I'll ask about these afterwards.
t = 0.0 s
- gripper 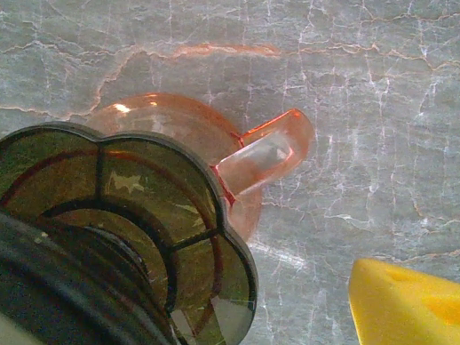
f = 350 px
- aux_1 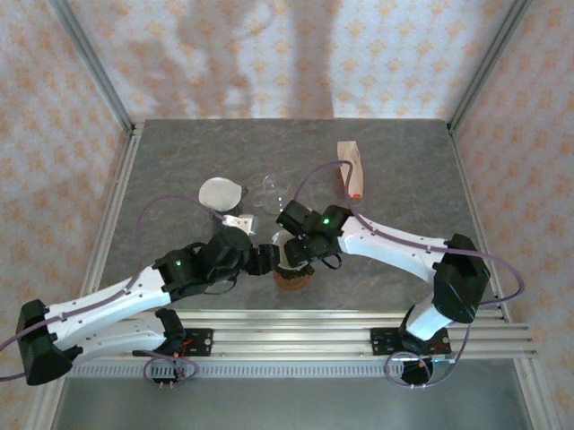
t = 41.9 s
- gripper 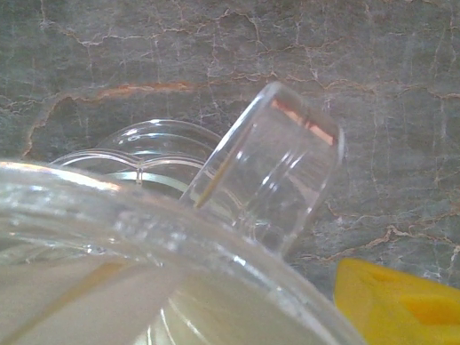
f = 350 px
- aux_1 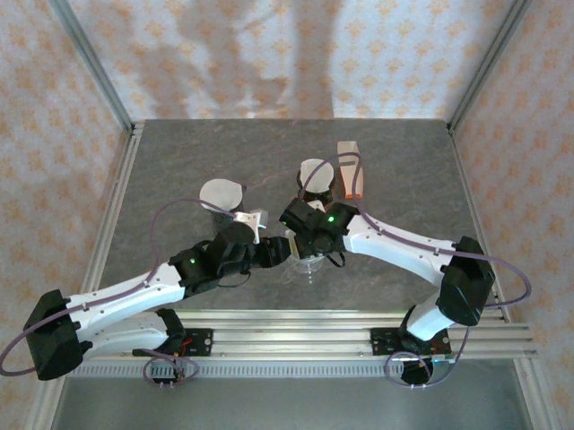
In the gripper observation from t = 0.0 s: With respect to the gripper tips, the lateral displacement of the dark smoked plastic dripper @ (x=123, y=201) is 3cm left.
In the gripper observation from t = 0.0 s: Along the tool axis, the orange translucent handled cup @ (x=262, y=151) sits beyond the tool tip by 4cm.
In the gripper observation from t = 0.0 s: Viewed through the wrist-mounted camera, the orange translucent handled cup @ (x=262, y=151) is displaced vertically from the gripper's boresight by 2cm up.
